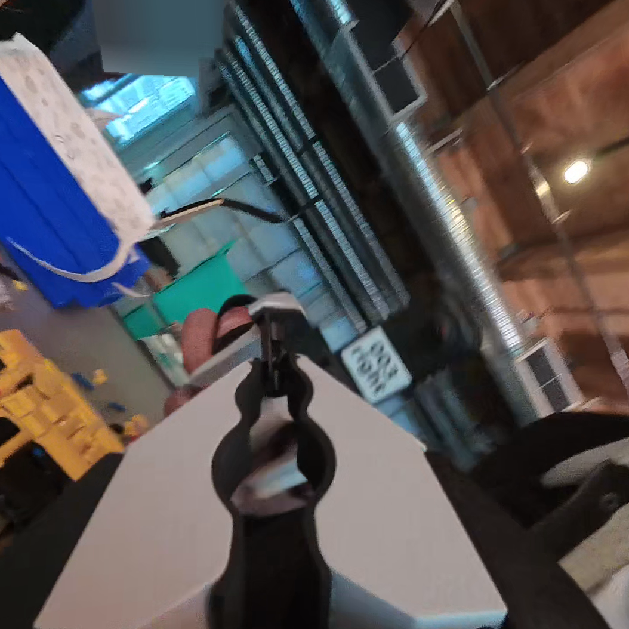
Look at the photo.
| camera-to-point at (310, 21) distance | 3.9 metres |
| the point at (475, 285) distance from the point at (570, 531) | 3.9 metres |
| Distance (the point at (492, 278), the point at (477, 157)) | 1.1 metres |
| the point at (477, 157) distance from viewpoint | 4.5 metres |
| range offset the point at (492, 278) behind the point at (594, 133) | 0.6 metres |
